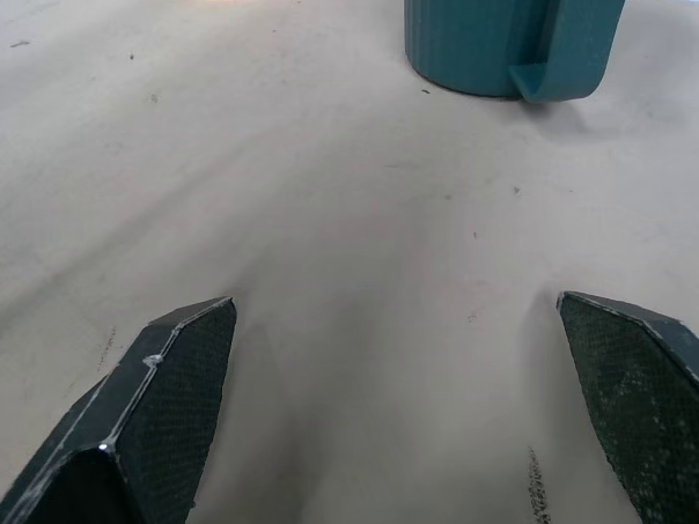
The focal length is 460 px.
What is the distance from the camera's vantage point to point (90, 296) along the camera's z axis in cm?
11.5

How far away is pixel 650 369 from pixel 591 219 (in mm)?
65

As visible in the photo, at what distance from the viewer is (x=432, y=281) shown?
11.3 cm

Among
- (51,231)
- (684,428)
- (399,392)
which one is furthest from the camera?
(51,231)

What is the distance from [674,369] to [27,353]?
0.420 feet

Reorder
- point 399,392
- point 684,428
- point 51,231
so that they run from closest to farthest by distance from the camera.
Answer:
point 684,428 < point 399,392 < point 51,231

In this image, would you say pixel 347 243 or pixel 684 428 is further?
pixel 347 243

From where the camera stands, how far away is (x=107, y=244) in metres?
0.127

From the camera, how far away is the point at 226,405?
0.312ft

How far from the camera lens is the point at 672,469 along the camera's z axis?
6.5cm

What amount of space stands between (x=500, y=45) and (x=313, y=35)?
97mm

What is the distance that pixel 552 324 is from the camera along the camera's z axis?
0.344 ft

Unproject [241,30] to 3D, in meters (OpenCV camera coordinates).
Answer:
(-0.052, -0.110, 0.216)

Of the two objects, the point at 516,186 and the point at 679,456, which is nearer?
the point at 679,456

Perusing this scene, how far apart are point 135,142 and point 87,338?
3.13 inches

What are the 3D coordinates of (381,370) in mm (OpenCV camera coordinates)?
(7, 23, 99)

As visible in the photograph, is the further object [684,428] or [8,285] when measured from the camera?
[8,285]

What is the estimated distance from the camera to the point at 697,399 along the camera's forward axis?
0.200 ft

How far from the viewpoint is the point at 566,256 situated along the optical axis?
0.117 metres

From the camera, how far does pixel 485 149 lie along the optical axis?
0.146m

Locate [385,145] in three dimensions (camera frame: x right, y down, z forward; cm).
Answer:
(1.2, -3.9, 15.1)

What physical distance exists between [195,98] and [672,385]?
17.4 cm
